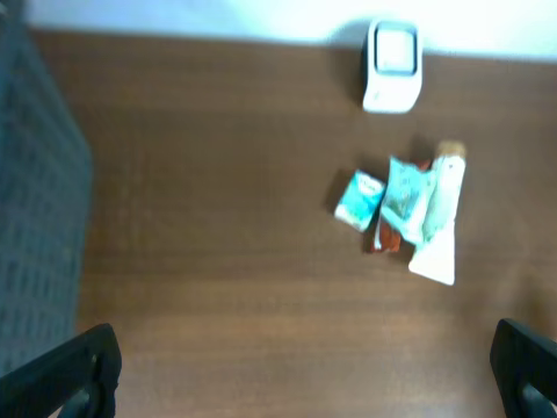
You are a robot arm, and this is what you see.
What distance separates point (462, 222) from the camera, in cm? I'd estimate 57.9 cm.
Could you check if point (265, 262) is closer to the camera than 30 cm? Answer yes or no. No.
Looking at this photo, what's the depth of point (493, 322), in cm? Around 52.7 cm.
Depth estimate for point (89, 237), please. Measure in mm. It's roughly 543 mm from the lens.
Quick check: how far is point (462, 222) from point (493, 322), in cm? Estimated: 15.6 cm.
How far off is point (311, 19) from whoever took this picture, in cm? 63.5 cm or so.
